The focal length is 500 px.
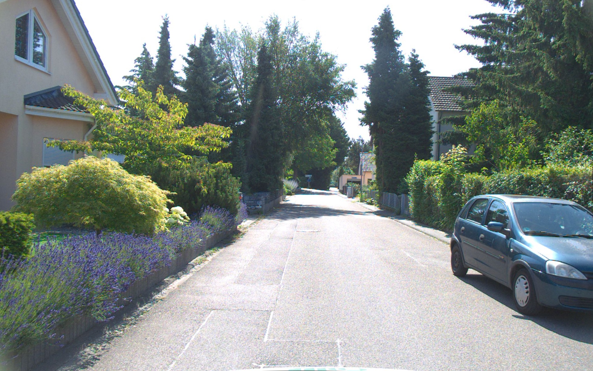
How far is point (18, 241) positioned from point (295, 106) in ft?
97.6

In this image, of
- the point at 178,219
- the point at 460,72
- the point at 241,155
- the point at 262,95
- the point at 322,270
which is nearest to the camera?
the point at 322,270

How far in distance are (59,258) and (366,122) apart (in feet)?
102

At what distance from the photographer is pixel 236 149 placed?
27.6m

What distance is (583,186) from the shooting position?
29.8 ft

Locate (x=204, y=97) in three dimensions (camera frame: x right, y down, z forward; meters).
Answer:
(-4.72, -3.94, 24.31)

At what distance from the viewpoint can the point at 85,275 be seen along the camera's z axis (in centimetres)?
443

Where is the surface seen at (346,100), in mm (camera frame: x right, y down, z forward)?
(3215, -5490, 35205)

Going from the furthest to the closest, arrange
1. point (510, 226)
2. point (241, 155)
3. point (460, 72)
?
point (460, 72) > point (241, 155) > point (510, 226)

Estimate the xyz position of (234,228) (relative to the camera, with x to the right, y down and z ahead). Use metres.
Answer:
(-1.89, 1.23, 14.03)

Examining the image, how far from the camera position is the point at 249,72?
3111 cm

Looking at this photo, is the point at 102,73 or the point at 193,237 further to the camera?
the point at 102,73

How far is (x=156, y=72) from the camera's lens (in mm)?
24957

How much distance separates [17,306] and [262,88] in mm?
25746

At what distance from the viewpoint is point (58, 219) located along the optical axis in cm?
667

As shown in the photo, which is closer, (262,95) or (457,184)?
(457,184)

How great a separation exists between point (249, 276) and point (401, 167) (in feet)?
81.2

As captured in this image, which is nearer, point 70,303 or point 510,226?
point 70,303

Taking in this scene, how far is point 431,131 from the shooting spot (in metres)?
36.1

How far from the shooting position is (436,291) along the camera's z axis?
7101mm

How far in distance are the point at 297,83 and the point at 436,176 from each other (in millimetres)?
12882

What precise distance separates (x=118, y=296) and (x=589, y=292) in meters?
5.04

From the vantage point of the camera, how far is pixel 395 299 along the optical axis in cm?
639
